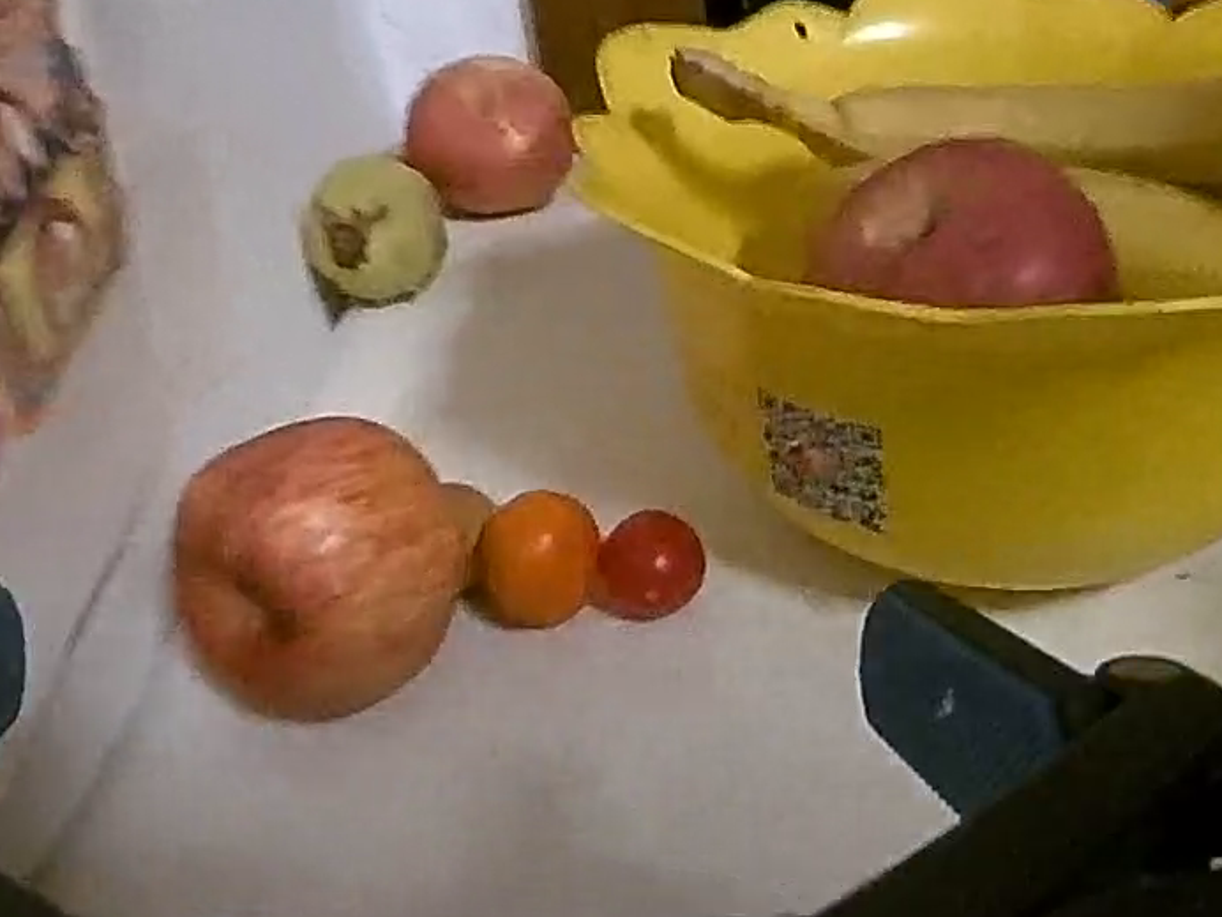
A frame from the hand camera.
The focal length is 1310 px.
Question: Under the rule 'ignore the pale green fruit at column 377, row 239 unless it is the farther of it and the small orange fruit at column 534, row 559 from the lens', is the pale green fruit at column 377, row 239 ignored?
Answer: no

Question: Stitching this image onto the right end of a panorama, would the yellow bowl at column 965, row 447 sit nearer the stitch line than the far edge?
Answer: no

